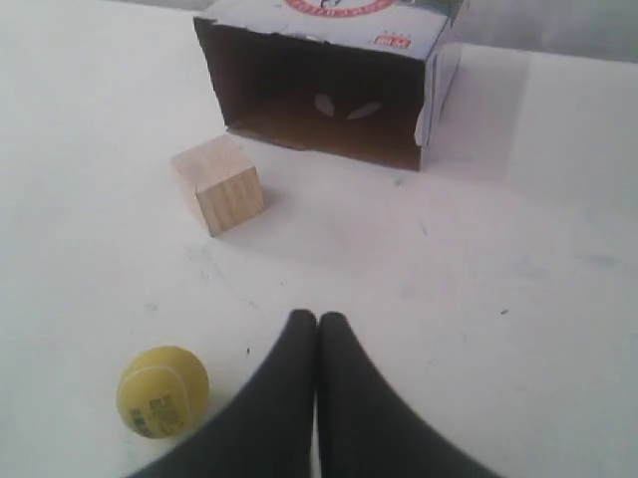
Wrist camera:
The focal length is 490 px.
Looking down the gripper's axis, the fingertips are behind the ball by 151 millimetres.
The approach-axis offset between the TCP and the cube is 312 millimetres.
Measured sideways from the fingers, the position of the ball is 95 millimetres left.
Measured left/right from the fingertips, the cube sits 83 millimetres left.
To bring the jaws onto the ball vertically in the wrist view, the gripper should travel 138 millimetres down.
